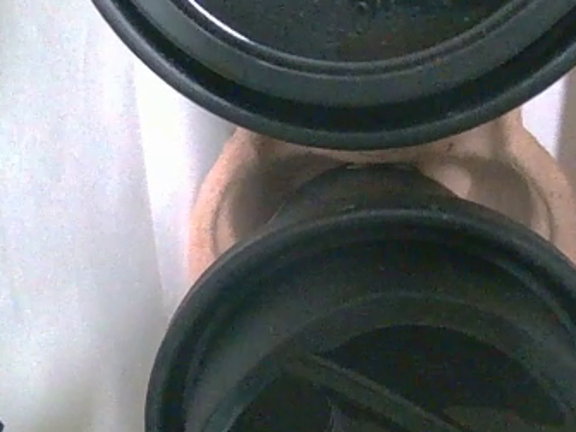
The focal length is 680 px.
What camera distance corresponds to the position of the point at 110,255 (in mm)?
208

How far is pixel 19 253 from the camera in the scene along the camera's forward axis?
198 mm

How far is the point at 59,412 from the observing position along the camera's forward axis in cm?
21.7

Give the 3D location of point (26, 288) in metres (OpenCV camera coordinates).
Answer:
(-0.078, 0.022, 0.201)

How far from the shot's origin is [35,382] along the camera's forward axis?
0.211 m

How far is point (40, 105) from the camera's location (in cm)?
18.9

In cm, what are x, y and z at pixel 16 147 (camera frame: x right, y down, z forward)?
(-7.6, -1.9, 19.0)

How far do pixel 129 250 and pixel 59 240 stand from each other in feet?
0.069

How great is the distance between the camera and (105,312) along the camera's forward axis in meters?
0.213

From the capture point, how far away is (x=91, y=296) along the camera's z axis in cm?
21.0

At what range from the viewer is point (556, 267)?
12.1 centimetres

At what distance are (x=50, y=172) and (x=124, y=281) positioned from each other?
0.134ft
